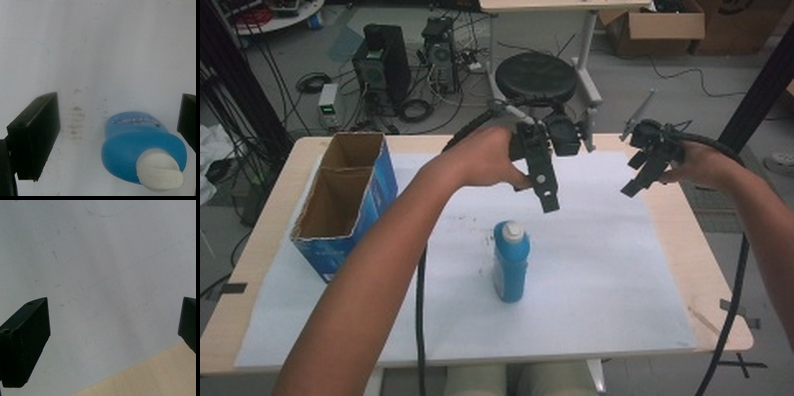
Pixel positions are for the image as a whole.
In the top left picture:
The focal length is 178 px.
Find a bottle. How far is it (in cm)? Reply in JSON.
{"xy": [140, 141], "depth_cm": 16.3}
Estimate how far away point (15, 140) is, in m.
0.071
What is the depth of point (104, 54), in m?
0.324
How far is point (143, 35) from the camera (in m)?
0.318
